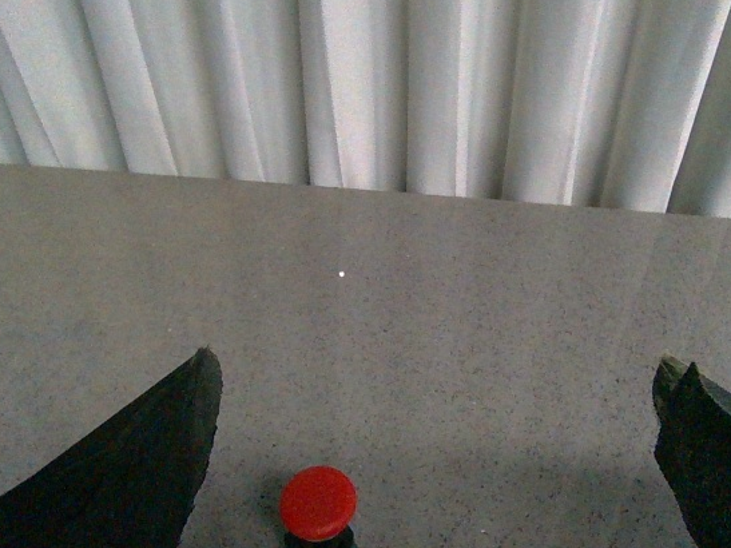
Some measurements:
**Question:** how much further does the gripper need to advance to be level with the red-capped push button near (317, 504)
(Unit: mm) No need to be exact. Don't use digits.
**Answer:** eighty-nine millimetres

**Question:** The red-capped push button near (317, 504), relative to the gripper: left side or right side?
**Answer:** left

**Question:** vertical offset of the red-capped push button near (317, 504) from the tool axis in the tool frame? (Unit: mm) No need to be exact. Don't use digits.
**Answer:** down by one hundred sixty-seven millimetres

